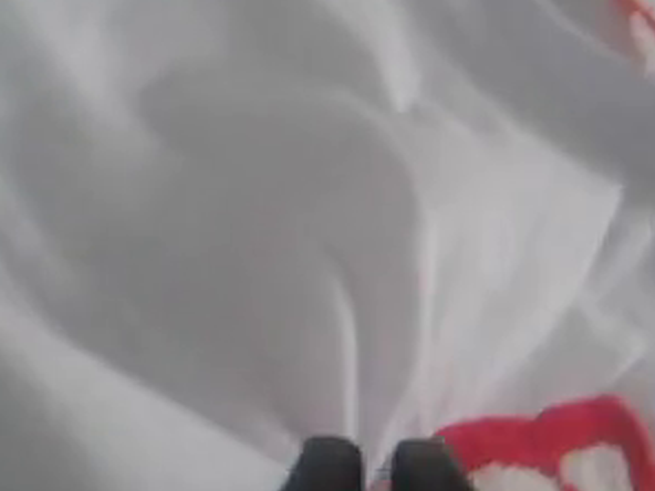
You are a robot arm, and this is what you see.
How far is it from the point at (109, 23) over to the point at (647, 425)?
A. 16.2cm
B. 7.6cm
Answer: A. 16.2cm
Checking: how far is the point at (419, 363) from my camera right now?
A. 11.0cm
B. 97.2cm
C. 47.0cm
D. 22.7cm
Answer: D. 22.7cm
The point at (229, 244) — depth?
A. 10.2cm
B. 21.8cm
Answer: B. 21.8cm
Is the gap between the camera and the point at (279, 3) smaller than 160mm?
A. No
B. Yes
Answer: A. No
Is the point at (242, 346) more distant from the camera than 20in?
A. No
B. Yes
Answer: A. No
